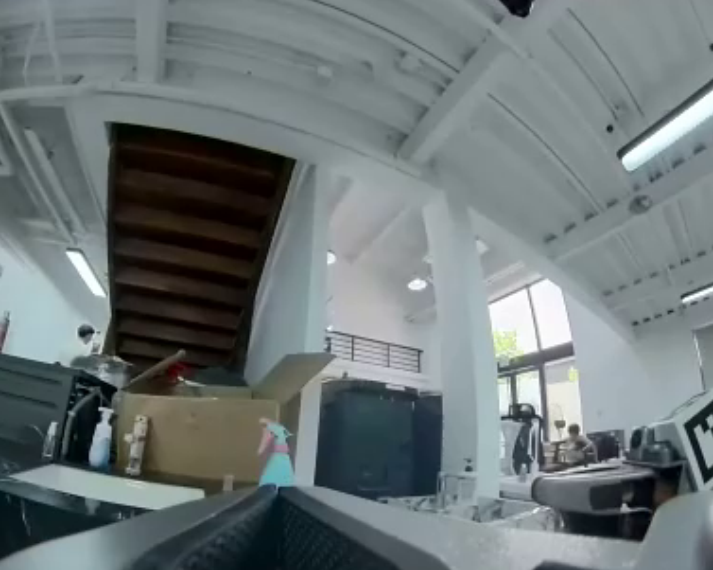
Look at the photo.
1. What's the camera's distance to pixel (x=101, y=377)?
~4.4 ft
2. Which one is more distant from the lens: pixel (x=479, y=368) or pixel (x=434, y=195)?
pixel (x=434, y=195)
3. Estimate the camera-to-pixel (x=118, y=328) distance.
~6.6 ft
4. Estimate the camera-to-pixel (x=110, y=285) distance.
~5.9 ft
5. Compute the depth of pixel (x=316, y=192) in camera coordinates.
~5.8 ft
